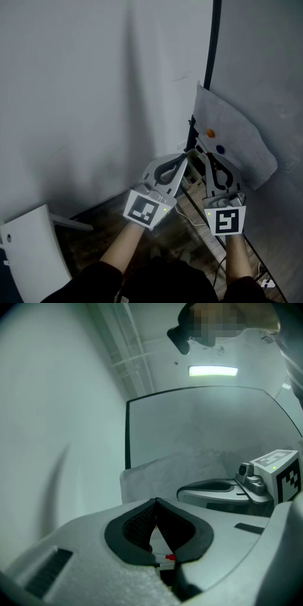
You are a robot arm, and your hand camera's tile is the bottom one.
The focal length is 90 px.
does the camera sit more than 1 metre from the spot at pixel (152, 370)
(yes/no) Yes.
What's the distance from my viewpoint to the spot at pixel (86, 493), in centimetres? I'd say 41.1 centimetres.
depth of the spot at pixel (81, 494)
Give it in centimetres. About 38.3 centimetres.
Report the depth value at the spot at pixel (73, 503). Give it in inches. Its depth is about 12.4 inches.
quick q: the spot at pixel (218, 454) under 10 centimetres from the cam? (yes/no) No.
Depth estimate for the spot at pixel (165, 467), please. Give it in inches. I'd say 9.6 inches.
